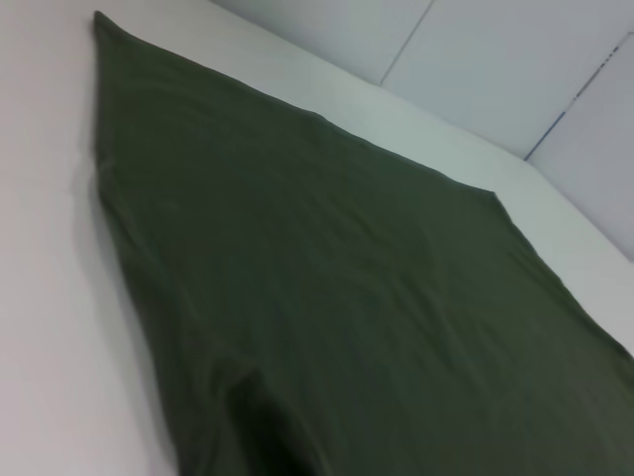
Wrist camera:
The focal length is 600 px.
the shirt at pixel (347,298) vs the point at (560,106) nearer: The shirt at pixel (347,298)
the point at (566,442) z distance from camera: 0.392 meters
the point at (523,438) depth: 0.369 meters
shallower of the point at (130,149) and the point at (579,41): The point at (130,149)
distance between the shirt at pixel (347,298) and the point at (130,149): 0.171 meters
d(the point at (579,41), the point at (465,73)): 0.215 meters
